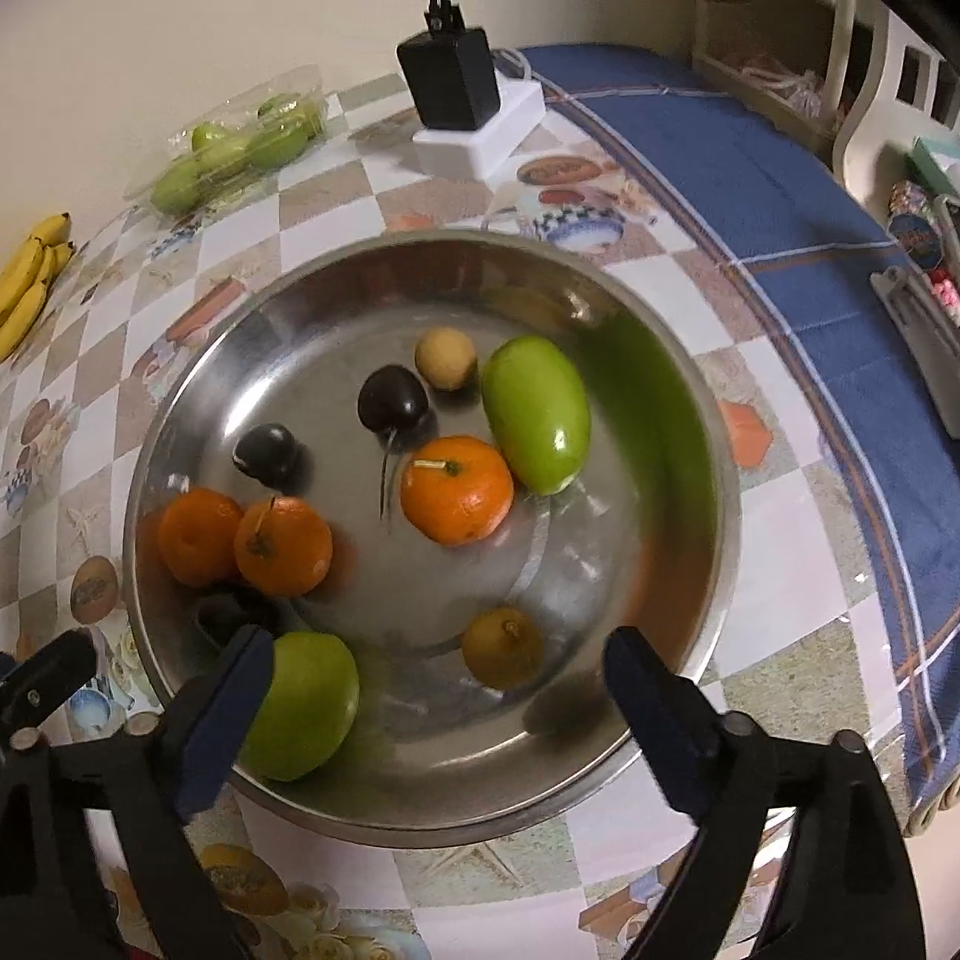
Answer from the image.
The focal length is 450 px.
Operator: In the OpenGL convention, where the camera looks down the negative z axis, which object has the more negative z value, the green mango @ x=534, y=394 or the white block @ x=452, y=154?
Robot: The white block
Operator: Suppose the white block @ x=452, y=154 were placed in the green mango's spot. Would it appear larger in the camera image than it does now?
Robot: Yes
